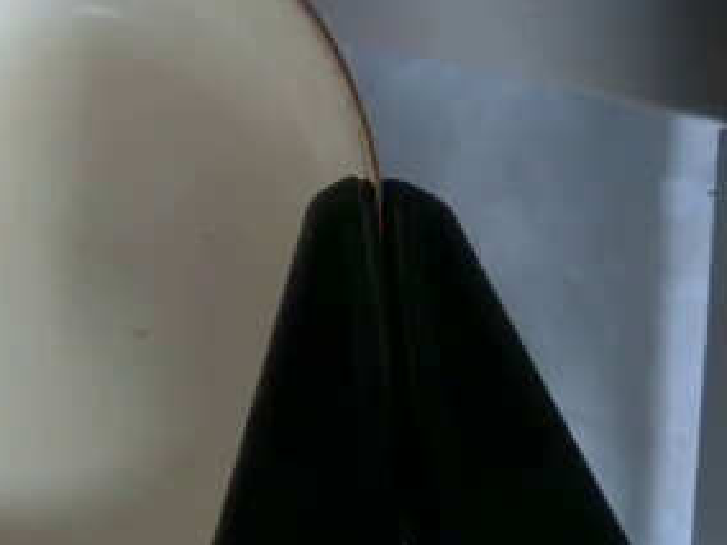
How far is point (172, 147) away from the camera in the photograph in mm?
174

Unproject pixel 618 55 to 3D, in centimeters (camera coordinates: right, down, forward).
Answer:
(16.1, -13.8, 53.2)

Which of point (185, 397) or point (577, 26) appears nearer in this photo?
point (185, 397)

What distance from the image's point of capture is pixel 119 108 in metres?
0.175

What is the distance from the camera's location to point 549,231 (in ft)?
2.110

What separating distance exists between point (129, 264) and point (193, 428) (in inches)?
1.48

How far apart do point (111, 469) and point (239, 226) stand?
59mm

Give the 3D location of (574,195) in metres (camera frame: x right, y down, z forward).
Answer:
(0.158, -0.058, 0.635)

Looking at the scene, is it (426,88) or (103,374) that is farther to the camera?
(426,88)

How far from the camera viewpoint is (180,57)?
171 millimetres

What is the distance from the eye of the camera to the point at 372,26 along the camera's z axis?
55.4 cm

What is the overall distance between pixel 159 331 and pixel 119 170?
0.036 m

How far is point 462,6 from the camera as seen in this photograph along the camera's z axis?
1.778 ft

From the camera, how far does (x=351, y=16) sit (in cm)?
55.6

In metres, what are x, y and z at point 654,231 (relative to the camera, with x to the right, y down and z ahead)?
(0.215, -0.031, 0.631)

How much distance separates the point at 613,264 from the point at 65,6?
531mm

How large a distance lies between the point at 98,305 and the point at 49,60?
55 mm

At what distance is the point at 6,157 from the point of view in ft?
0.589

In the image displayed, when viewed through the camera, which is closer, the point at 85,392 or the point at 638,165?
the point at 85,392

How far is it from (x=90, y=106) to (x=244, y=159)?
0.037 meters

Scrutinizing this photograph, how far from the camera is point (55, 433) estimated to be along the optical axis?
18.0 cm
